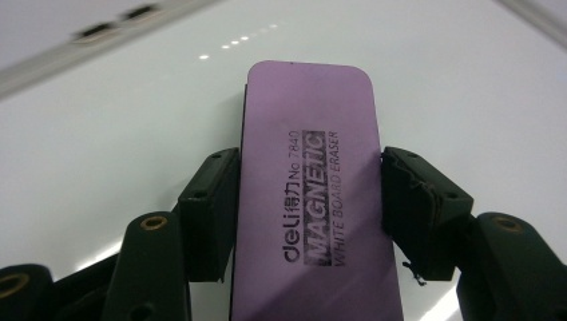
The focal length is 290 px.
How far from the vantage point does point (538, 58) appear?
0.551 feet

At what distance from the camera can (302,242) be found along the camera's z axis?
0.08m

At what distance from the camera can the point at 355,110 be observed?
0.10 meters

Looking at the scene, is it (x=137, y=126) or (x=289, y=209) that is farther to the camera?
(x=137, y=126)

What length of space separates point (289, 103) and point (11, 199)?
0.12 meters

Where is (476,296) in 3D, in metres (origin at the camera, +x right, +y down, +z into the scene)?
(0.041, 0.029, 0.061)

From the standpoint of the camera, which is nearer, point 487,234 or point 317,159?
point 487,234

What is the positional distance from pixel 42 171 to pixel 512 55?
252 millimetres

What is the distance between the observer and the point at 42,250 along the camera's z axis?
11.4 centimetres

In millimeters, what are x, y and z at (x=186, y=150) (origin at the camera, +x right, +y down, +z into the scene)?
(-45, -5, 133)

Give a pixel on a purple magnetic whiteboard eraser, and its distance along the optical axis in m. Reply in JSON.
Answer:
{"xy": [308, 194], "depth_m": 0.087}

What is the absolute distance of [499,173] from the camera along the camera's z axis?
13.8 cm

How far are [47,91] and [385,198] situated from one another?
0.534 feet

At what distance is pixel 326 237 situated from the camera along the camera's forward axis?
0.08 m

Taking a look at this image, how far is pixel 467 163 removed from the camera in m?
0.14

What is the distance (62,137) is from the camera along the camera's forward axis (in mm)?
133

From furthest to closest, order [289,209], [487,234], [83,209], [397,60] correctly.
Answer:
[397,60], [83,209], [289,209], [487,234]
